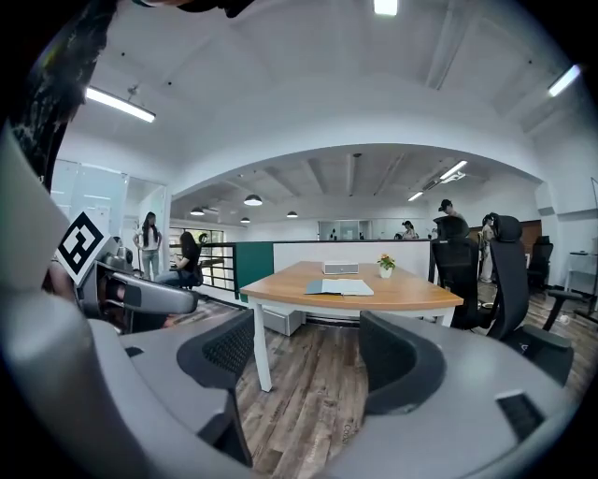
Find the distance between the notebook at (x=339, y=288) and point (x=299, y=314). Around 1.12 meters
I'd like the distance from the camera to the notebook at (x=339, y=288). Around 0.64 meters
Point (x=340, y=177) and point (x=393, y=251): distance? Around 4.48 meters
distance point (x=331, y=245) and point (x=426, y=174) Around 5.14 meters
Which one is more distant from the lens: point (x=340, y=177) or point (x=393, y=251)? Point (x=340, y=177)
